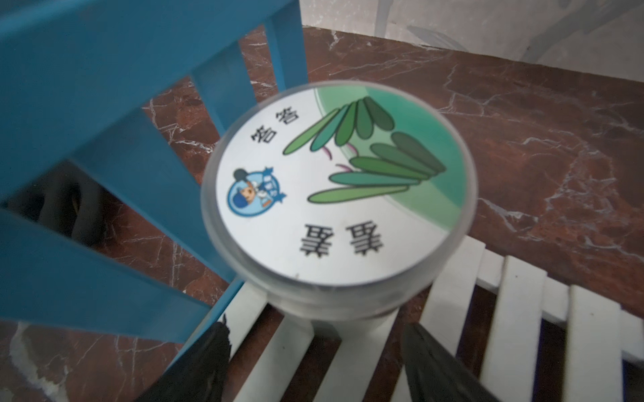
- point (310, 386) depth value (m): 0.120
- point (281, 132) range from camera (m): 0.081
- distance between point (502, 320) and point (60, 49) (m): 0.186
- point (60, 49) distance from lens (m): 0.044
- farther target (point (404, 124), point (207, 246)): point (207, 246)
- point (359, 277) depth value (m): 0.052
